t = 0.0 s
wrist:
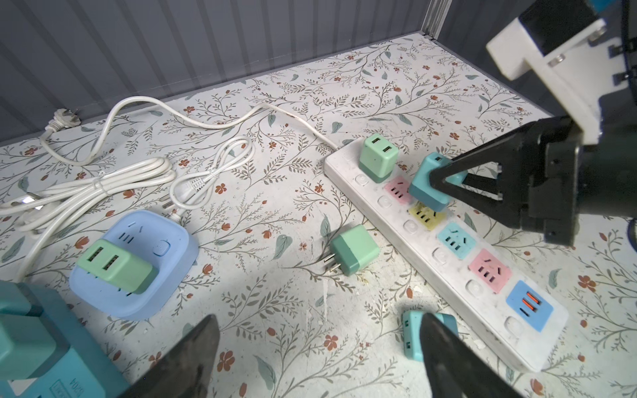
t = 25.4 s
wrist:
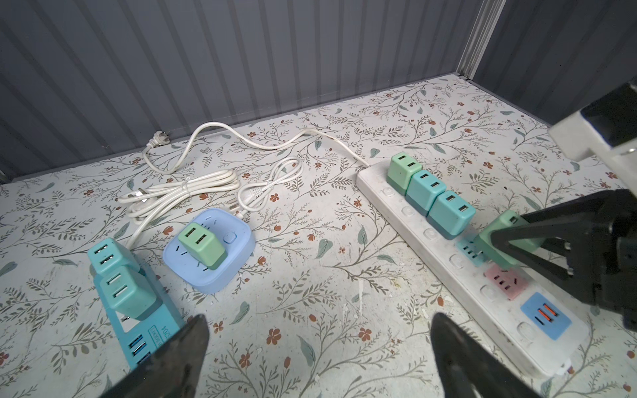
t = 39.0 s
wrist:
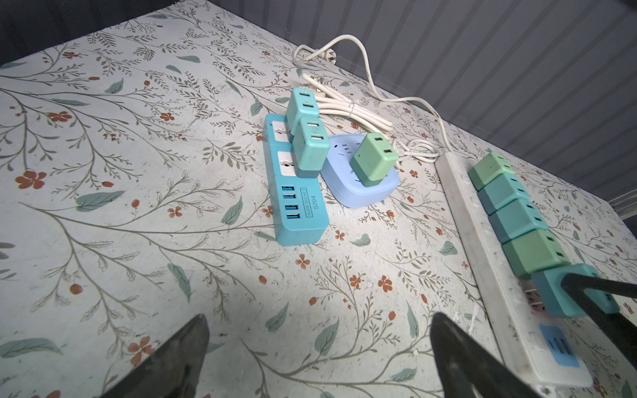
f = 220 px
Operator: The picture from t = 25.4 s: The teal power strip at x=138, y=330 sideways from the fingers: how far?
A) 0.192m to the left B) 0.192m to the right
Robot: A
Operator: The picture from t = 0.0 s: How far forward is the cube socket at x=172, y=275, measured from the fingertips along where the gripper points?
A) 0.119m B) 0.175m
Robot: A
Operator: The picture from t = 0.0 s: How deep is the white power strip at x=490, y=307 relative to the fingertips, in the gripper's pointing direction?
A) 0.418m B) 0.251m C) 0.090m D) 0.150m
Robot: C
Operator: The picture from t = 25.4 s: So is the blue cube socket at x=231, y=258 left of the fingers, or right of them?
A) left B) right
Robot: A
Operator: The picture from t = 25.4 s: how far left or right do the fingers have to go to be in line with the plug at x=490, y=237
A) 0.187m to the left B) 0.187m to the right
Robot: B
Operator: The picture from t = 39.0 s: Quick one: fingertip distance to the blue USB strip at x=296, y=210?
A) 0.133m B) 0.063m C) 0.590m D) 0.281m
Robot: A
